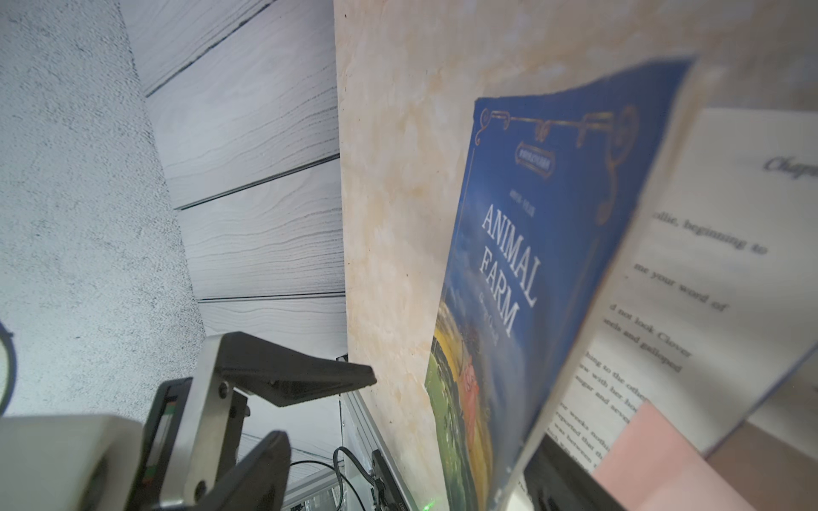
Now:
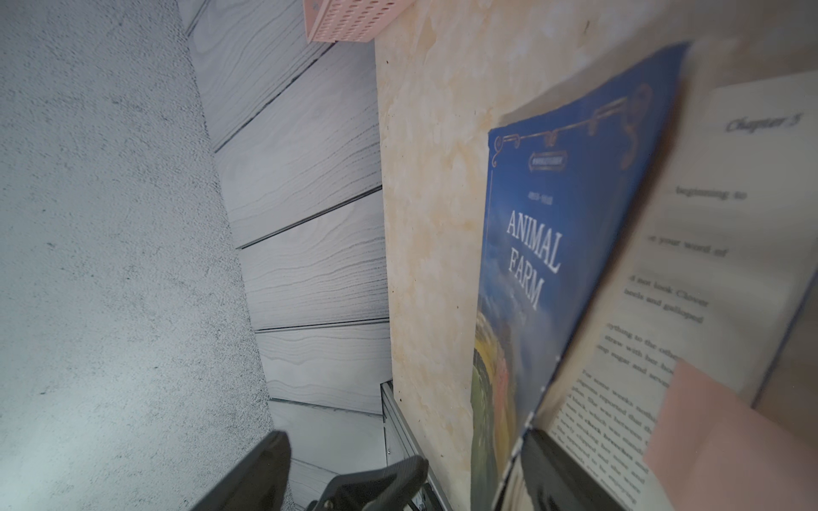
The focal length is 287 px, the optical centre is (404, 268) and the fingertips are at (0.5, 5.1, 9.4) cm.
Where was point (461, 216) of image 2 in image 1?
[412, 182]
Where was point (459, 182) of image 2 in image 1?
[411, 147]
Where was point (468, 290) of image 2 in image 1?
[418, 259]
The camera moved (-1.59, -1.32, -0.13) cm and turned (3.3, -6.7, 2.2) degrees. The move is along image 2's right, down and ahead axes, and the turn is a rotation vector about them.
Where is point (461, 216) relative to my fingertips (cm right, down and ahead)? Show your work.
Same point in image 1: (412, 182)
Lens distortion: small
Corrected for the turn = (412, 182) rotated by (-3.3, 6.7, -2.2) degrees = (442, 198)
Disparity in x = 442 - 461 = -19 px
Pixels from centre = 442 - 404 = 38 px
Depth = (focal length × move right - pixels from centre × move ahead) / disparity = (287 × (-1.59) - 38 × (-0.13)) / (-19) = (-456.33 - (-4.94)) / (-19) = -451.39 / (-19) = 23.8 cm
Right of the camera ≈ 4.7 cm
Down from the camera ≈ -4.0 cm
Offset = (right, down, depth) - fingertips = (4.7, -4.0, 23.8) - (0.5, 5.1, 9.4) = (4.2, -9.1, 14.4) cm
Between the fingers? no
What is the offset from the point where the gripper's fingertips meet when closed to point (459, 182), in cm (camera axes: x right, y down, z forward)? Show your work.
Same point in image 1: (411, 147)
Lens distortion: small
Corrected for the turn = (411, 147) rotated by (-3.3, 6.7, -2.2) degrees = (440, 164)
Disparity in x = 440 - 459 = -19 px
Pixels from centre = 440 - 404 = 36 px
Depth = (focal length × move right - pixels from centre × move ahead) / disparity = (287 × (-1.59) - 36 × (-0.13)) / (-19) = (-456.33 - (-4.68)) / (-19) = -451.65 / (-19) = 23.8 cm
Right of the camera ≈ 4.6 cm
Down from the camera ≈ -6.6 cm
Offset = (right, down, depth) - fingertips = (4.6, -6.6, 23.8) - (0.5, 5.1, 9.4) = (4.1, -11.7, 14.4) cm
Between the fingers? no
